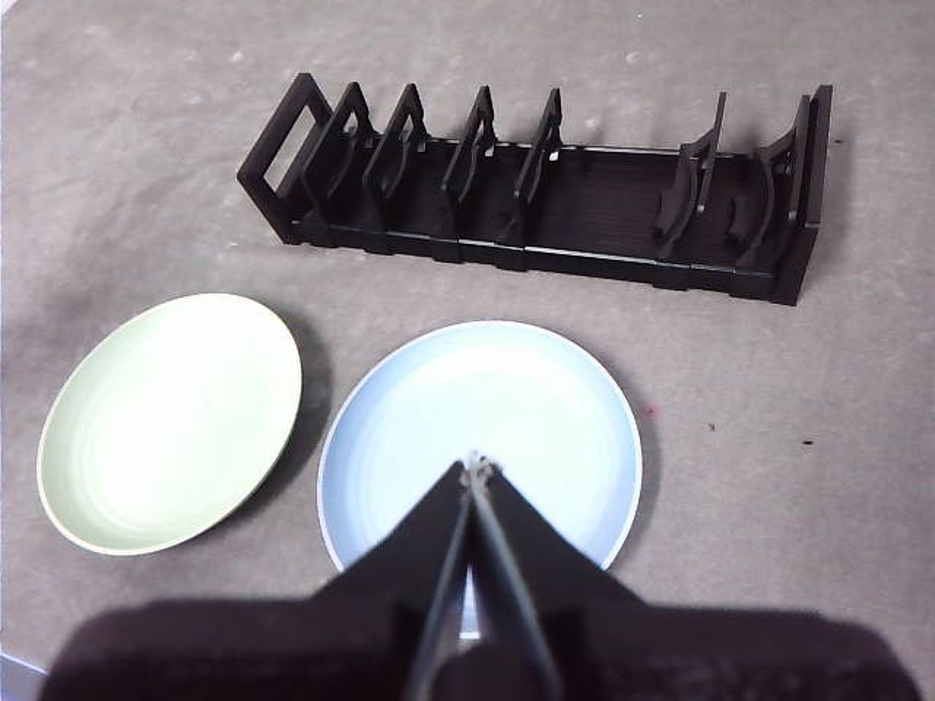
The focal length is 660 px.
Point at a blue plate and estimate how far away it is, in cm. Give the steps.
Location: (479, 438)
Endpoints: (324, 445), (640, 444)
Size in the image = sqrt((640 - 324)**2 + (445 - 444)**2) = 316 px
Actual size ~ 20.1 cm
Distance = focal length * actual size / size in the image = 660 * 20.1 / 316 = 42.0 cm
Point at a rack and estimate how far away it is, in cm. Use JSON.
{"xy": [541, 190], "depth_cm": 52.3}
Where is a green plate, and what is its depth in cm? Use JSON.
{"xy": [168, 419], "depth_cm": 49.4}
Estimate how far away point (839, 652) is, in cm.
5.5
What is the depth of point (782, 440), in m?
0.39
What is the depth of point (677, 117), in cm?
54.1
